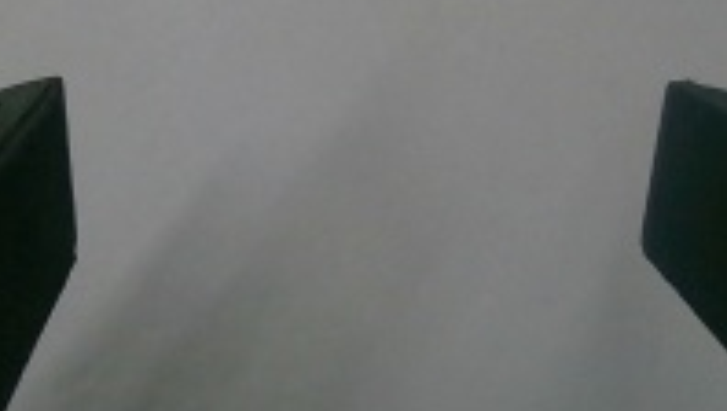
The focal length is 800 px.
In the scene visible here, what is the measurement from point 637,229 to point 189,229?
0.083 m

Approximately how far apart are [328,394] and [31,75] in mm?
79

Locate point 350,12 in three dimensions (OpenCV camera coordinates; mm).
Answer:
(-3, -40, 161)

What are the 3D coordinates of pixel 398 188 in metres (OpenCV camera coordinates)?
(0.006, -0.003, 0.150)

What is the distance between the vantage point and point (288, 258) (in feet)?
0.461

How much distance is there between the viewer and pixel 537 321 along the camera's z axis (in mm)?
146

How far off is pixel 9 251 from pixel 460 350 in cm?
8.5

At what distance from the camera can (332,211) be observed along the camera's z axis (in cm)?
14.5

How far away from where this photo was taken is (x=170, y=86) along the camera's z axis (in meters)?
0.147

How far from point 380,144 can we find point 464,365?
0.042m

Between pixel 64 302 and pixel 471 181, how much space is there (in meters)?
0.076

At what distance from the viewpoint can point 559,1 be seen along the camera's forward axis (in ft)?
0.568

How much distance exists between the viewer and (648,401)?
0.477 feet

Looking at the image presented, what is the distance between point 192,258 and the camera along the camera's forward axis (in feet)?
0.449

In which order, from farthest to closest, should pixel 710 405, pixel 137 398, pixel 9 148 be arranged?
pixel 710 405, pixel 137 398, pixel 9 148

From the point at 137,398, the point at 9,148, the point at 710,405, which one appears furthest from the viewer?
the point at 710,405

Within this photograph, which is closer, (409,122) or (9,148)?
(9,148)

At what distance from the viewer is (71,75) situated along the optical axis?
144 mm

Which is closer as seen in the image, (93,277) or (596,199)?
(93,277)

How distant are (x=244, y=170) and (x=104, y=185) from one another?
0.082 feet

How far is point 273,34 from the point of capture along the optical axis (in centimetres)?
15.5

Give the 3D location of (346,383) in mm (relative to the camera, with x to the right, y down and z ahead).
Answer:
(-3, 29, 135)
